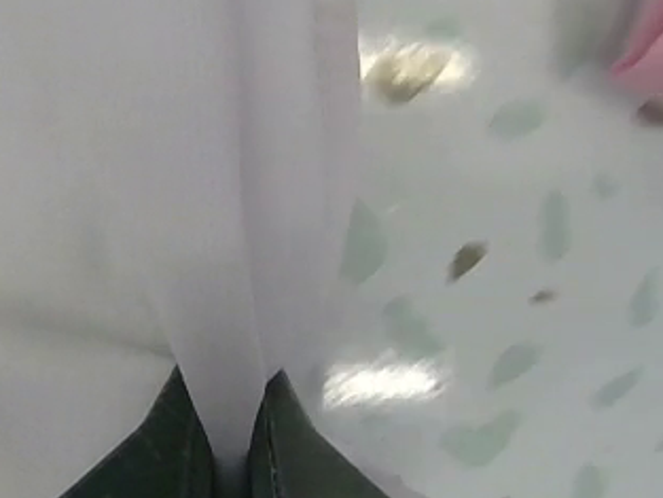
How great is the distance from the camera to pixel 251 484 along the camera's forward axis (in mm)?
88

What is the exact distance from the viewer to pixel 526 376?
223 mm

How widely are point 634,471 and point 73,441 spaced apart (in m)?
0.152

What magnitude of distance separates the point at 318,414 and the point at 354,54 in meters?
0.088

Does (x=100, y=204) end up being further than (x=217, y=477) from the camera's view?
Yes

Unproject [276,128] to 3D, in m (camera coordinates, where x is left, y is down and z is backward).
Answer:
(0.012, -0.027, -0.185)

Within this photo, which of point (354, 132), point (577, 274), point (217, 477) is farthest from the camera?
point (577, 274)

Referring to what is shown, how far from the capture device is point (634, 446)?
235mm

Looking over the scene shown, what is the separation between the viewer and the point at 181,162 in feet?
0.566

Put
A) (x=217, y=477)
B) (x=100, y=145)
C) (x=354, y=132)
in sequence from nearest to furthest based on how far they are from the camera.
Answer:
(x=217, y=477) < (x=100, y=145) < (x=354, y=132)

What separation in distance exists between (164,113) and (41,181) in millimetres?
30

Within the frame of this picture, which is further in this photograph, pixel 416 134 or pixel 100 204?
pixel 416 134

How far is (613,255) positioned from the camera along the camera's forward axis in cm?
22.1

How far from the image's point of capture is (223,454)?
9.7 centimetres

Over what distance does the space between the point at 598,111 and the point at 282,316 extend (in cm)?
9.2

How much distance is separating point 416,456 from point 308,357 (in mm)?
41

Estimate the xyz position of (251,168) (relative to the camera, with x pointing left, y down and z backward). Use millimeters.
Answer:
(18, -18, -184)

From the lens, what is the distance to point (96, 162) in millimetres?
173

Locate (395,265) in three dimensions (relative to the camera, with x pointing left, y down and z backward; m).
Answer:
(-0.015, 0.004, -0.207)

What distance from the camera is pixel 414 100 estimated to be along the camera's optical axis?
0.655 feet

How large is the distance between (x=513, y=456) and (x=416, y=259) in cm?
6.3

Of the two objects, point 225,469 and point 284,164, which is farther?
point 284,164

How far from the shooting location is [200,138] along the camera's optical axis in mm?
172
